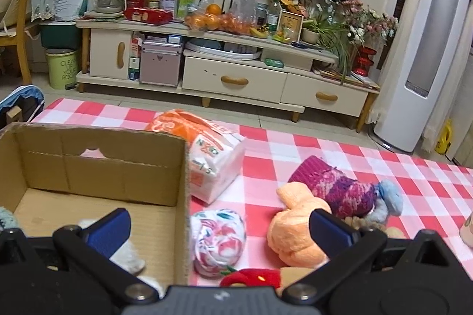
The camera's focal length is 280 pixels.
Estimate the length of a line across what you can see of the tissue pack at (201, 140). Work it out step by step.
True size ≈ 12.3 cm
Endpoints: (181, 109), (229, 184)
Apparent size = √((229 - 181)² + (184 - 109)²) = 89 px
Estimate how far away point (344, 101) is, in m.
1.435
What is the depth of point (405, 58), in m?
1.220
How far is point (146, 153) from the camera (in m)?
0.276
